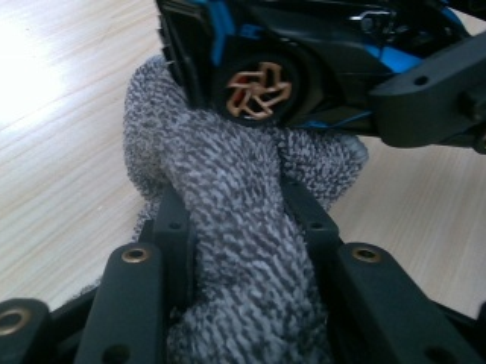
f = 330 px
(1) In this picture, how far from the camera is the grey knit cloth? Use millimetres.
Solution: 60 millimetres
(2) What does the wheel near column 255, row 88 measure across? Use millimetres.
Solution: 22 millimetres
(3) How far does the car lie from the point of view of this shot? Use millimetres.
Solution: 78 millimetres
